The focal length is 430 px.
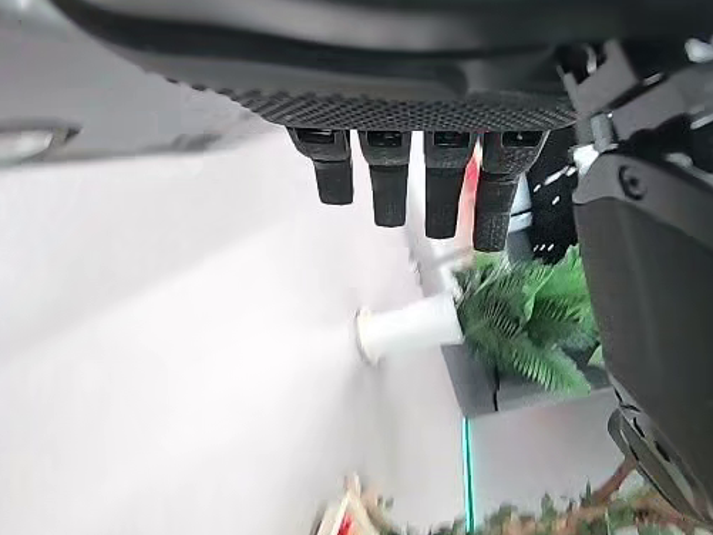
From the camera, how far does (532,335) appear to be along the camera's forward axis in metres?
1.357

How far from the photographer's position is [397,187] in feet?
0.523

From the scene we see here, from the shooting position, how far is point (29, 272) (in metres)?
0.694

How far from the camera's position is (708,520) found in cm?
7.3

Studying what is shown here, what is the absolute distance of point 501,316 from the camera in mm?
1434

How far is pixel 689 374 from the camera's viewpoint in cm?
6.2

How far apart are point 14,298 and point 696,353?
2.627 ft

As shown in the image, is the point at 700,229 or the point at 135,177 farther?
the point at 135,177

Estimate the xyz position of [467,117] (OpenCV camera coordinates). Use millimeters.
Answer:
(19, -25, 69)

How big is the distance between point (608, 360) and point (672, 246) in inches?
1.44

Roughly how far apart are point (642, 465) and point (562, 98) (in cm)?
8.2

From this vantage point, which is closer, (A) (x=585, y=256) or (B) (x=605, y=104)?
(B) (x=605, y=104)

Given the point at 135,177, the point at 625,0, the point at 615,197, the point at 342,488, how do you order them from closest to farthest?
1. the point at 625,0
2. the point at 615,197
3. the point at 135,177
4. the point at 342,488

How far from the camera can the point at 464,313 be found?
61.11 inches

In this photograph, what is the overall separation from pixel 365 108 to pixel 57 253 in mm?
813

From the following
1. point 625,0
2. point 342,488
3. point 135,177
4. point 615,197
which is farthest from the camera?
point 342,488

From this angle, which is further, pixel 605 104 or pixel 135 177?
pixel 135 177

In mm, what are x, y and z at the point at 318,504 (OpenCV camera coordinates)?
(-98, 649, 1212)

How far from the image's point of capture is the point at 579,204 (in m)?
0.073

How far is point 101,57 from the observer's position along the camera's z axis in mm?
422

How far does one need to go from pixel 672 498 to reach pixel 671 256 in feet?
0.193

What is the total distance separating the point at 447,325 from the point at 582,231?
1581 mm

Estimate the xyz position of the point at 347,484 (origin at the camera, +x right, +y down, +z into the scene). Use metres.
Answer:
(-0.020, 0.689, 1.391)
